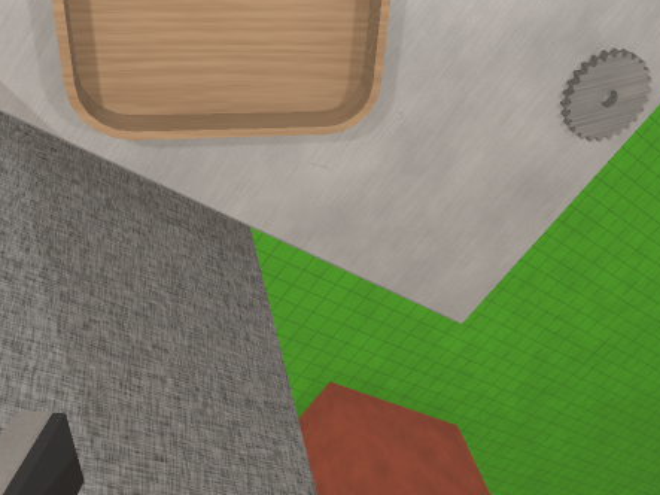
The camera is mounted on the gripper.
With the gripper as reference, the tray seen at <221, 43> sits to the left.
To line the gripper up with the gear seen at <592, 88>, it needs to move 12 cm to the right.
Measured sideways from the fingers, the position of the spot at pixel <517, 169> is 8 cm to the right.
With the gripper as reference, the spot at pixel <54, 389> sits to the left.
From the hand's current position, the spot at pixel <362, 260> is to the left.
